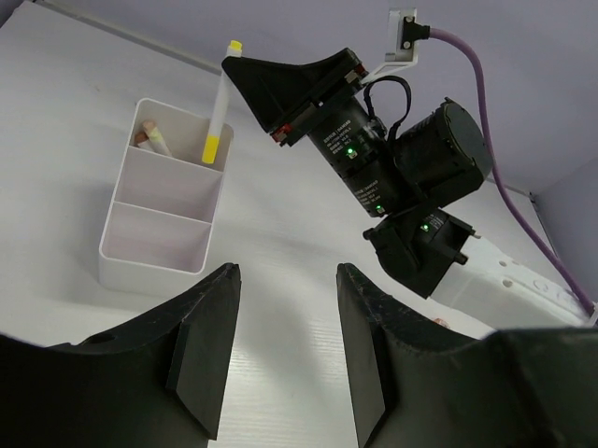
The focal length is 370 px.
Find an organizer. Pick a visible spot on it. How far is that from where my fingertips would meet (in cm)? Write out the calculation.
Where the fingertips would meet: at (287, 269), depth ≈ 14.9 cm
Organizer: at (154, 245), depth ≈ 38.8 cm
Forward = object depth - fingertip depth = 38.8 - 14.9 = 23.9 cm
Right of the fingertips ≈ -15.1 cm
Down from the fingertips ≈ 0.1 cm
Total distance = √(forward² + right² + down²) = √(23.9² + (-15.1)² + 0.1²) = 28.3 cm
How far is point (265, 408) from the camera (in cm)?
38.1
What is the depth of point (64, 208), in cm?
39.3
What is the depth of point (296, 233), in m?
0.52
